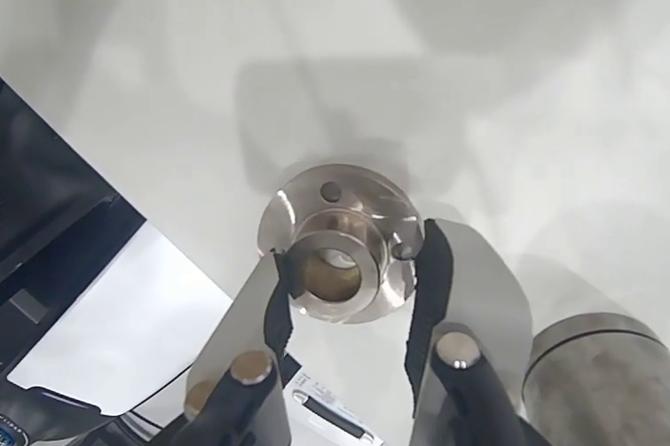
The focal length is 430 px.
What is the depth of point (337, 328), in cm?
16.5
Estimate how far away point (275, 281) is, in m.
0.11
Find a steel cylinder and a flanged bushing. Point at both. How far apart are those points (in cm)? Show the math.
Steel cylinder: at (641, 431), depth: about 10.1 cm
Flanged bushing: at (340, 234), depth: about 11.8 cm
Difference across the image: about 9.0 cm
Depth difference = 11.8 - 10.1 = 1.7 cm
Straight-line distance = sqrt(difference across the image^2 + depth difference^2) = sqrt(9.0^2 + 1.7^2) = 9.2 cm
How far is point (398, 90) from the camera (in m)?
0.12
